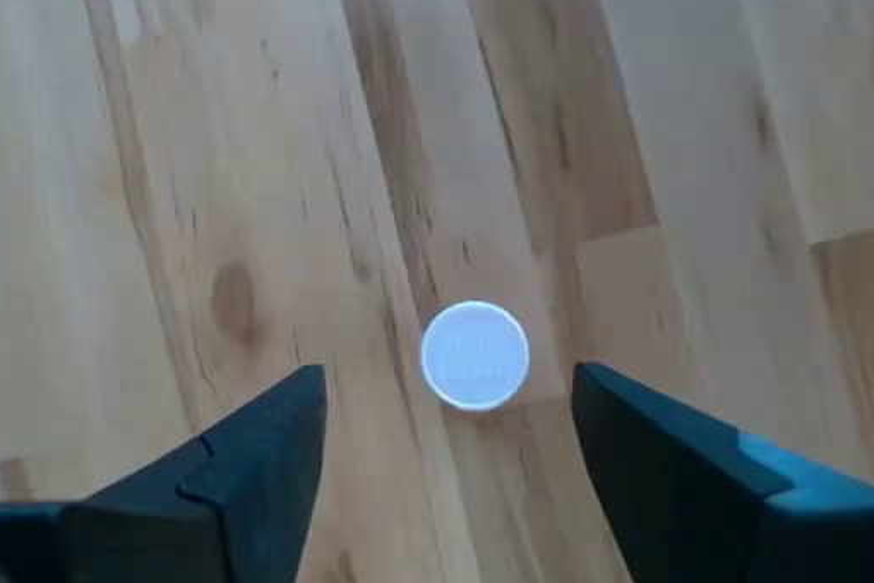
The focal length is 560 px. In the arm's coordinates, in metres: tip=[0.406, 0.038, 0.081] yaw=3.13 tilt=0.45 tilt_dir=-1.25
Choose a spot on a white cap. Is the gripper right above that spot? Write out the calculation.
White cap: pixel (475, 340)
Where the gripper would land: (463, 375)
Error right in the picture ≈ 0.003 m
Error up in the picture ≈ 0.009 m
Picture right, in the arm's axes = (cos(yaw), sin(yaw)) = (cos(3.13), sin(3.13)) = (-1.000, 0.012)
Picture up, in the arm's axes = (-sin(yaw), cos(yaw)) = (-0.012, -1.000)
Move = error right × picture right + error up × picture up = 0.003 × (-1.000, 0.012) + 0.009 × (-0.012, -1.000) = (-0.003, -0.009) m
New position = tip + move = (0.406, 0.038) + (-0.003, -0.009) = (0.403, 0.029) m
Distance to move = √((-0.003)² + (-0.009)²) = 0.009 m
Lined up (within 0.02 m)? 0.009 < 0.02, so yes
